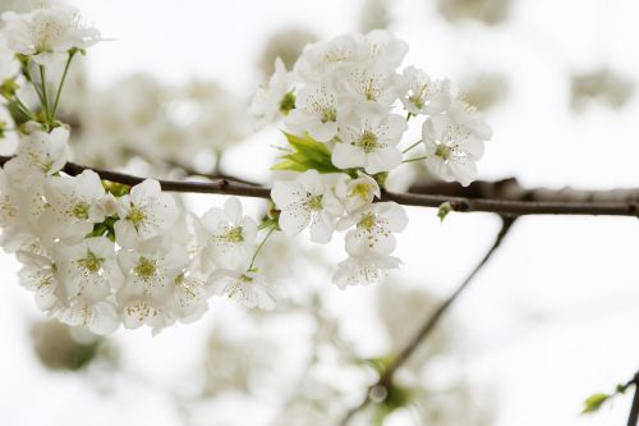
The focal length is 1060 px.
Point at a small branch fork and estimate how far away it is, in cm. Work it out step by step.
Position in the image: (426, 328)
Opposite edges: (344, 425), (513, 218)
Apparent size = sqrt((513 - 344)**2 + (425 - 218)**2) = 267 px
Actual size ~ 14.6 cm
Distance = focal length * actual size / apparent size = 1060 * 14.6 / 267 = 58.0 cm
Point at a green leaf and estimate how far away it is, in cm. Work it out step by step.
Position in the image: (306, 156)
Opposite edges: (281, 156), (340, 170)
Apparent size = sqrt((340 - 281)**2 + (170 - 156)**2) = 61 px
Actual size ~ 2.6 cm
Distance = focal length * actual size / apparent size = 1060 * 2.6 / 61 = 45.2 cm
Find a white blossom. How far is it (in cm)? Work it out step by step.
Position in the image: (307, 206)
Opposite edges: (281, 181), (331, 236)
Apparent size = sqrt((331 - 281)**2 + (236 - 181)**2) = 74 px
Actual size ~ 3.0 cm
Distance = focal length * actual size / apparent size = 1060 * 3.0 / 74 = 43.0 cm
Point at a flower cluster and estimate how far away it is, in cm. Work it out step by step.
Position in the image: (362, 143)
Opposite edges: (339, 284), (380, 31)
Apparent size = sqrt((380 - 339)**2 + (284 - 31)**2) = 256 px
Actual size ~ 10.3 cm
Distance = focal length * actual size / apparent size = 1060 * 10.3 / 256 = 42.6 cm
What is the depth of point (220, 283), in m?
0.436
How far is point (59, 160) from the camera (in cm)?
42.0
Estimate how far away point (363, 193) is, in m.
0.414
